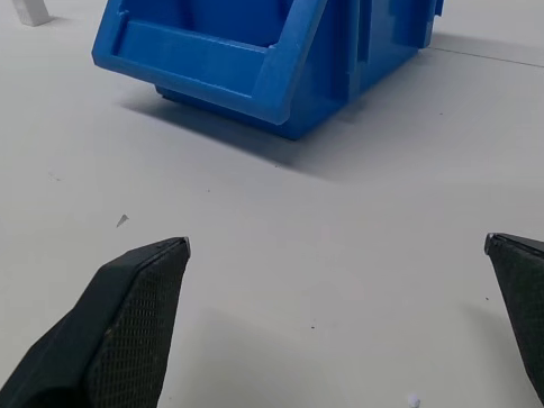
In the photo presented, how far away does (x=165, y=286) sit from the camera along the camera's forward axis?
8.8 cm

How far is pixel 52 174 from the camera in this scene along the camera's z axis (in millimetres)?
200

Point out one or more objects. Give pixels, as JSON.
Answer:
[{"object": "bin", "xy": [277, 32]}]

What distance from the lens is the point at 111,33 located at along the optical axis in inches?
8.48

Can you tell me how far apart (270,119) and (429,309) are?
0.09 metres

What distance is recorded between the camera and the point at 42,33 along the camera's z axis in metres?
0.36

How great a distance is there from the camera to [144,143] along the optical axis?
0.22m

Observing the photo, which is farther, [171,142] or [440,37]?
[440,37]

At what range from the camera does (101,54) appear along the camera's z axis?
22.1cm

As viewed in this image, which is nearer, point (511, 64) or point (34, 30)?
point (511, 64)

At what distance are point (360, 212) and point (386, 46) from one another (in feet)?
0.39

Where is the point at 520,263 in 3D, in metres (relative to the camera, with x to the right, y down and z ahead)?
(0.049, 0.012, 0.085)

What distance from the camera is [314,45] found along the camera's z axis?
0.615ft

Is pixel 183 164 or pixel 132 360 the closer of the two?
pixel 132 360

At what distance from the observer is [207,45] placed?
0.19 meters

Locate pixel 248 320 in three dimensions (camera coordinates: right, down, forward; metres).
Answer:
(-0.006, 0.034, 0.128)

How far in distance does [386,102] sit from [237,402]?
177 mm
